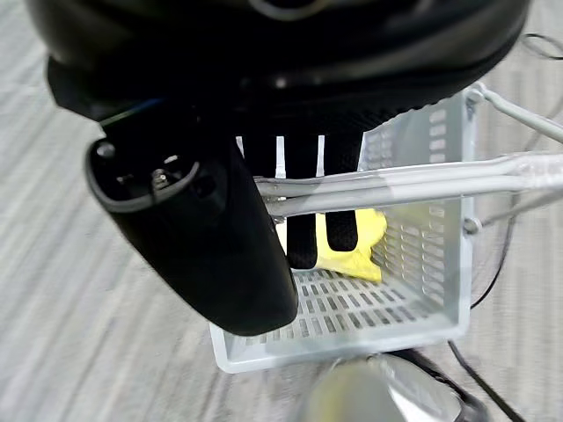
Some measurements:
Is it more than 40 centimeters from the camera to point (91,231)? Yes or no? yes
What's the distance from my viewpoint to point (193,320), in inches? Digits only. 25.0
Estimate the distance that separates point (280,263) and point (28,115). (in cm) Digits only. 138.8
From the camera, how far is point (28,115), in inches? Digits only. 39.5
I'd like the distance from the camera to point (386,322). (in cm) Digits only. 28.7
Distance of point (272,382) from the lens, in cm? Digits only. 56.6
